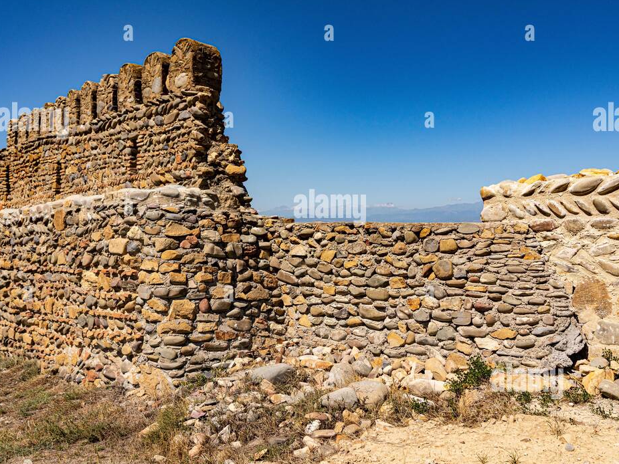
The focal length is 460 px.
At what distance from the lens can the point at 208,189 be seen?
25.0 feet

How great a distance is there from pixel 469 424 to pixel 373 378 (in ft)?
5.78

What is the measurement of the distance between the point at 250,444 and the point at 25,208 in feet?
22.7

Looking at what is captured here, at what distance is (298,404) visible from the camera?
5.59 metres

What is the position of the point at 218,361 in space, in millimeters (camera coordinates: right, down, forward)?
(-1319, 1897, 6694)

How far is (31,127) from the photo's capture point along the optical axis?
11.5 metres

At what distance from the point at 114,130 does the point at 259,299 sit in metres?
4.52

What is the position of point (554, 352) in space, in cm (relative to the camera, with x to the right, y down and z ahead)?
(309, 152, 558)

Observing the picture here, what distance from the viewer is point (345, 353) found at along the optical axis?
6.87 metres

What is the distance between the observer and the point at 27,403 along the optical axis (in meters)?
6.84

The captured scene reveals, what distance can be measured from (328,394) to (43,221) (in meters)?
6.21

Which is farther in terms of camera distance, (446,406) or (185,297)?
(185,297)

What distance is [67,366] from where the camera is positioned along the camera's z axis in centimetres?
784

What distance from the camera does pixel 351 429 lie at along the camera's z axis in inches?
197

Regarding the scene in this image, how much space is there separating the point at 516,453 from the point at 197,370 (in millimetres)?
4261

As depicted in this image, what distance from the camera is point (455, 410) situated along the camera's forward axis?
16.8ft

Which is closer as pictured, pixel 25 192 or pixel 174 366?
pixel 174 366

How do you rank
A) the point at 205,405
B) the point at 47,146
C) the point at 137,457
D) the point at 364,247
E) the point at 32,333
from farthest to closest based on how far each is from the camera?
1. the point at 47,146
2. the point at 32,333
3. the point at 364,247
4. the point at 205,405
5. the point at 137,457

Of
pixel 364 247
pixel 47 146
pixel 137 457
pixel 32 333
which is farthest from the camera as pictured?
pixel 47 146

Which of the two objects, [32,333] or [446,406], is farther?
[32,333]

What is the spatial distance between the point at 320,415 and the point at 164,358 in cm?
249

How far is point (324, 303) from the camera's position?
724cm

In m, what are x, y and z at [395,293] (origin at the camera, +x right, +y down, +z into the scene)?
(1.30, 0.93, 6.73)
